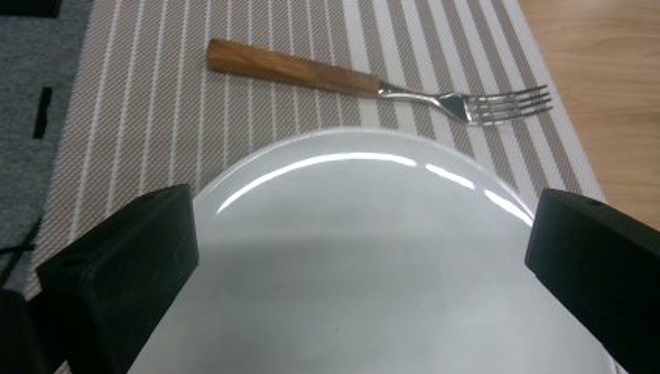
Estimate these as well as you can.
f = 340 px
Input: Distance, the plate seen at (366, 257) to the fork seen at (374, 83)? Answer in millimetres. Format: JSON
Output: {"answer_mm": 103}
Input: How far from the camera would you say the placemat seen at (140, 117) is? Answer in millimetres. Format: JSON
Output: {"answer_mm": 173}
Input: How far would I have to move to get from the spot at (105, 92) to the placemat seen at (140, 117) in a straight line? Answer in millimetres. Format: JSON
Output: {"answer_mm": 24}
